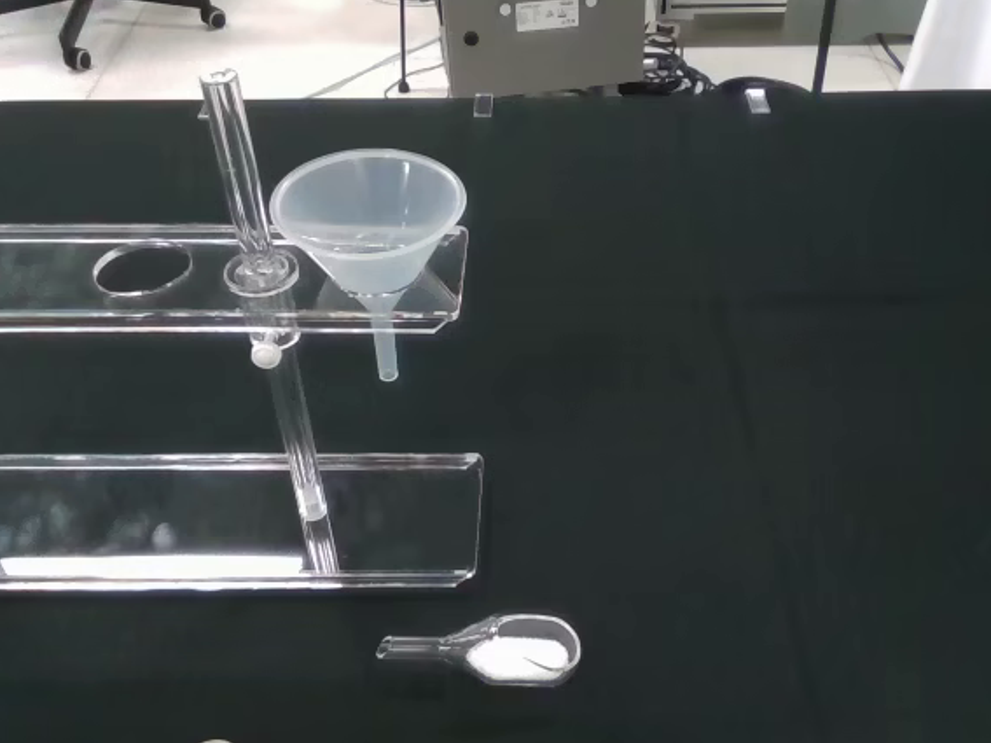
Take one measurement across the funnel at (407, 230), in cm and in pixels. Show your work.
Real span ≈ 7.3 cm
Endpoints: (335, 280), (463, 192)
Span in the image = sqrt((463 - 335)^2 + (280 - 192)^2) = 155 px
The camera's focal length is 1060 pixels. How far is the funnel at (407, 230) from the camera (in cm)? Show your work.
Distance from the camera = focal length * real span / span in the image = 1060 * 7.3 / 155 = 49.9 cm
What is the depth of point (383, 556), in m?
0.620
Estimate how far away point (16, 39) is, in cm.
272.1
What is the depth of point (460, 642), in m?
0.563
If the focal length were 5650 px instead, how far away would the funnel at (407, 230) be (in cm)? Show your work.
Distance from the camera = focal length * real span / span in the image = 5650 * 7.3 / 155 = 266.1 cm
